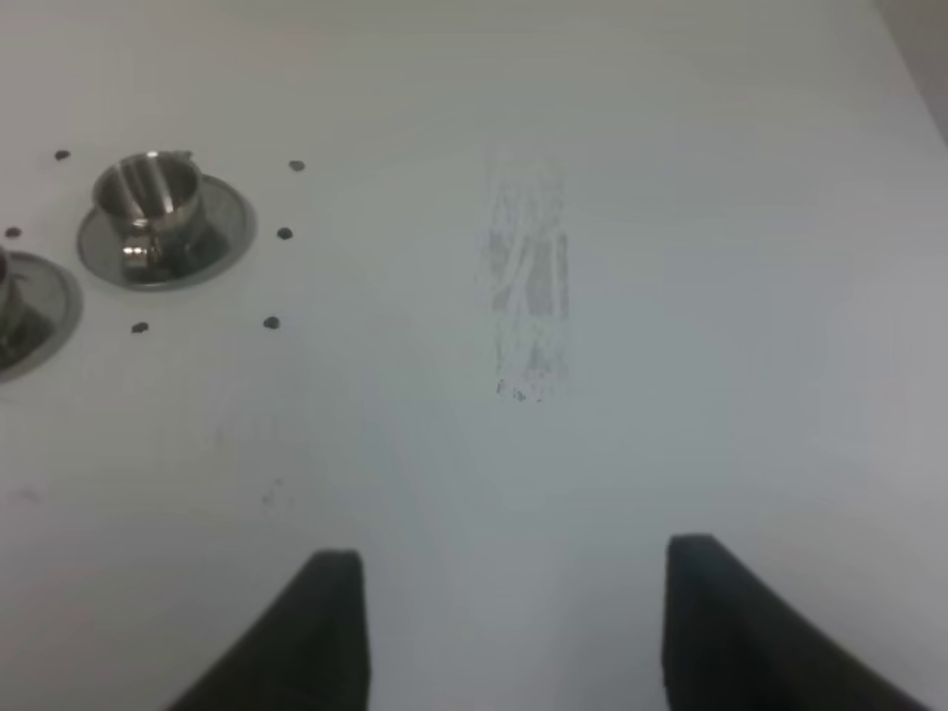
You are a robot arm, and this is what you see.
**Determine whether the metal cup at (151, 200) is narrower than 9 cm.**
Yes

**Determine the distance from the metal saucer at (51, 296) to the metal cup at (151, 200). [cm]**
7.1

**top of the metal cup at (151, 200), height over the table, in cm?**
3.7

